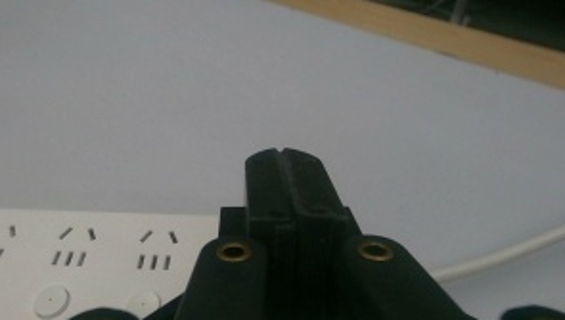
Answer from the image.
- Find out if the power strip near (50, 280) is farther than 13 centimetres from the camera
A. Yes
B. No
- A
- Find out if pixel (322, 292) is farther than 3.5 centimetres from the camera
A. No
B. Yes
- B
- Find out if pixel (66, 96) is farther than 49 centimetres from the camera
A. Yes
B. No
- B
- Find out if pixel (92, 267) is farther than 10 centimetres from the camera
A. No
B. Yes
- B
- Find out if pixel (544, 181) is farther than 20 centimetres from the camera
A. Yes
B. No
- A
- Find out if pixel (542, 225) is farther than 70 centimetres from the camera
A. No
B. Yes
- A
